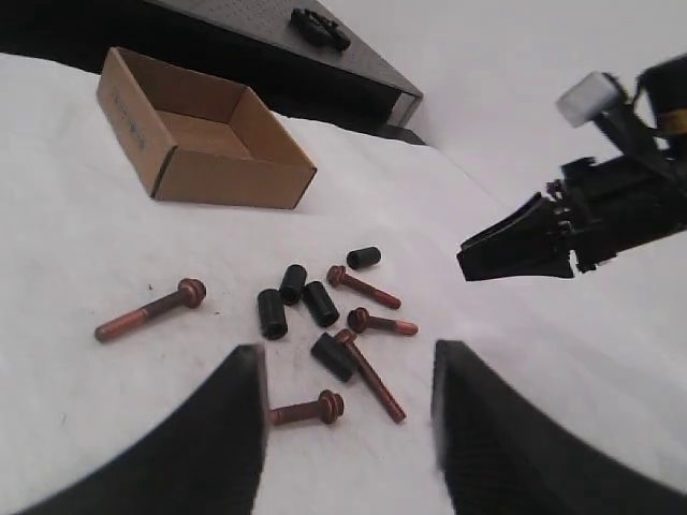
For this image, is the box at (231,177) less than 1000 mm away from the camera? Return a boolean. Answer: True
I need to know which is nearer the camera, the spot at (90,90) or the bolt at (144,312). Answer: bolt at (144,312)
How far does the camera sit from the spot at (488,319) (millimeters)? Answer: 544
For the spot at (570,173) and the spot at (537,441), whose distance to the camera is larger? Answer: spot at (570,173)
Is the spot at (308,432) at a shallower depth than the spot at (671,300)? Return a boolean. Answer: True
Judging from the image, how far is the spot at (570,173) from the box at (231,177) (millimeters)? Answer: 262
